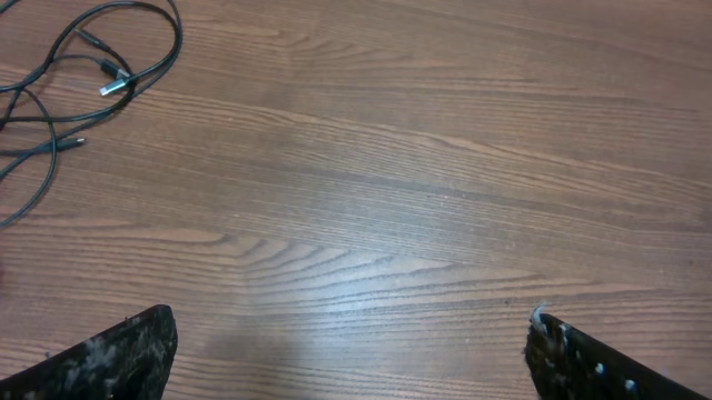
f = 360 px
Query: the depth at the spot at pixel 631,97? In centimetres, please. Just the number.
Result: 53.9
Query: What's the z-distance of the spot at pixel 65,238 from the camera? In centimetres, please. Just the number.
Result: 35.7
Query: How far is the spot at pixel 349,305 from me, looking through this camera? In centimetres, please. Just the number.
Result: 37.8
